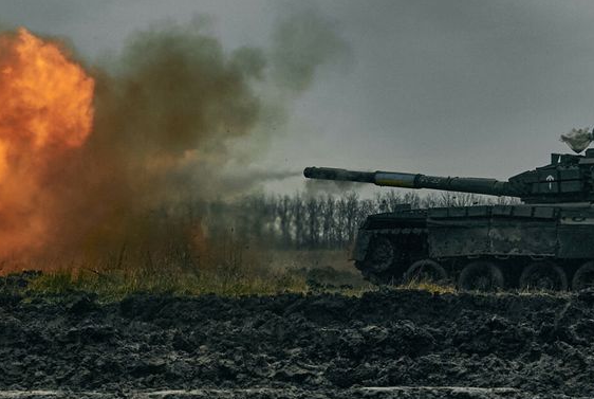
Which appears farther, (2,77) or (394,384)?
(2,77)

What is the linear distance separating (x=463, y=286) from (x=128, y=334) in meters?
11.8

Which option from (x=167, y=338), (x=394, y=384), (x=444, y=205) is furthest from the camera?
(x=444, y=205)

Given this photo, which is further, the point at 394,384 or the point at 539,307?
the point at 539,307

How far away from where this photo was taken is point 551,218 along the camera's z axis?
21.3 meters

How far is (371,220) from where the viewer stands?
23.6 metres

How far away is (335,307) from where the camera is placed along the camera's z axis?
14908 millimetres

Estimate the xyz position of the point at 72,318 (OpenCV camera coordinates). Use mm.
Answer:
(-2383, 1258, 13705)

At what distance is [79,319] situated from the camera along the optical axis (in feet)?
45.1

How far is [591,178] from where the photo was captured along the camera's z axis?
21741 millimetres

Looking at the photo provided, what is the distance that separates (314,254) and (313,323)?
18127 millimetres

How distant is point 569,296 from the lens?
1702cm

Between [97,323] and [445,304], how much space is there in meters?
4.43

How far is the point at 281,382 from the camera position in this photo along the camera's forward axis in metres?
9.58

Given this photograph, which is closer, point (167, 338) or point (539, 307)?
point (167, 338)

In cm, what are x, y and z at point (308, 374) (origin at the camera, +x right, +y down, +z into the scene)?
(8, 133, 976)

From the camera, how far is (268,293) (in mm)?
17423

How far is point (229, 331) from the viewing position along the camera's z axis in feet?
39.8

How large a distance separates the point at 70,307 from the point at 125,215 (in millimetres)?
11076

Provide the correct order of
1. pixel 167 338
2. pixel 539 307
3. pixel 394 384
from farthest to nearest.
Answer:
pixel 539 307
pixel 167 338
pixel 394 384

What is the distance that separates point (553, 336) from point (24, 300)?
7.74 metres

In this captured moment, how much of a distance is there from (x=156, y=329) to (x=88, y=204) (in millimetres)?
12782

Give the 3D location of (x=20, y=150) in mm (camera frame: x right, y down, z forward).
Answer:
(-5077, -886, 23926)
